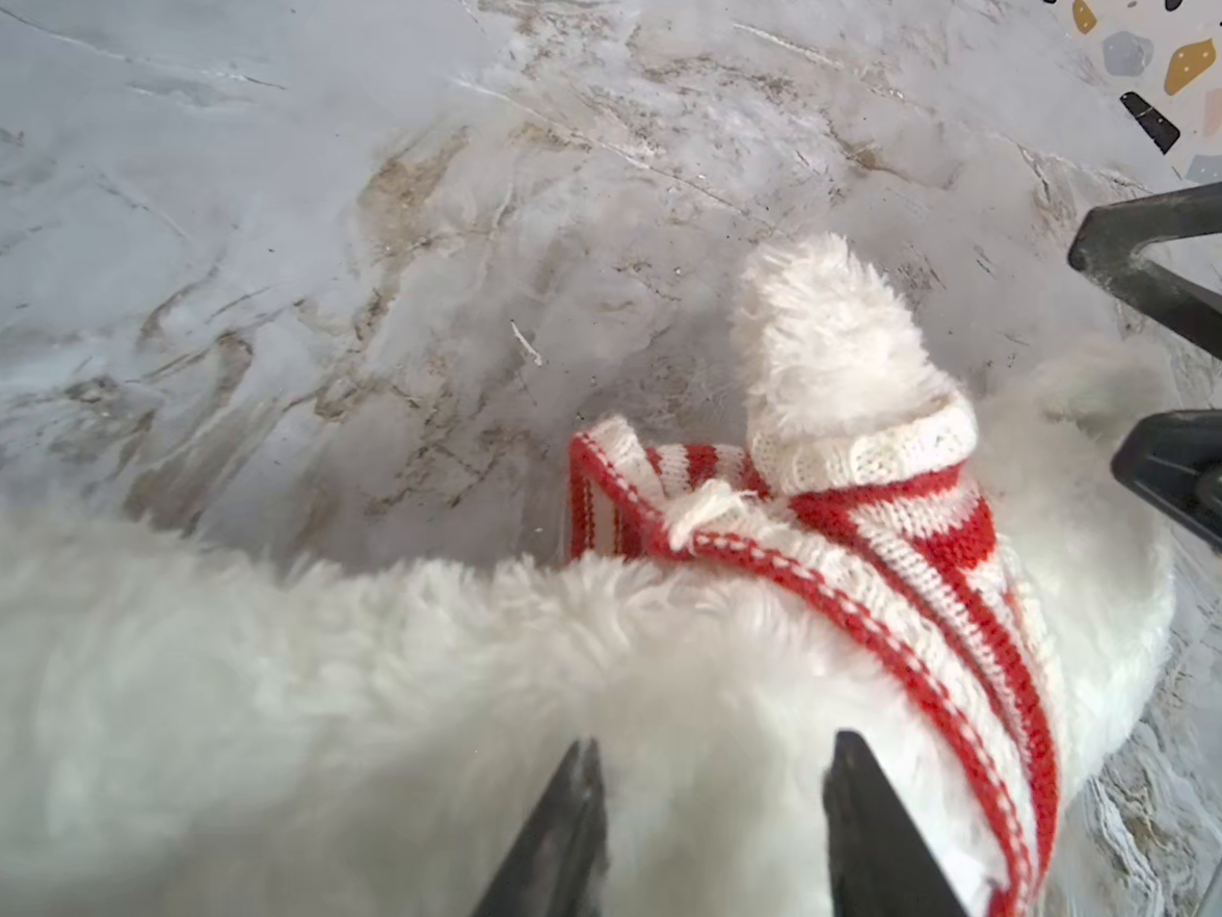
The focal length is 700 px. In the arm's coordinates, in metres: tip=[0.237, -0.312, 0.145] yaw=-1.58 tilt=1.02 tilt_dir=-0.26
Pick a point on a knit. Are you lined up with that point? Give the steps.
Knit: at (856, 522)
Where the gripper would land, going straight down: (673, 792)
Gap right in the image ≈ 0.034 m
Gap up in the image ≈ 0.041 m
Image right, in the arm's axes = (cos(yaw), sin(yaw)) = (cos(-1.58), sin(-1.58)) = (-0.009, -1.000)
Image up, in the arm's axes = (-sin(yaw), cos(yaw)) = (1.000, -0.009)
Move = gap right × image right + gap up × image up = 0.034 × (-0.009, -1.000) + 0.041 × (1.000, -0.009) = (0.041, -0.034) m
Goal = tip + move = (0.237, -0.312) + (0.041, -0.034) = (0.278, -0.346) m
Length of the move = √(0.041² + (-0.034)²) = 0.053 m
Lined up (within 0.02 m)? 0.053 ≥ 0.02, so no
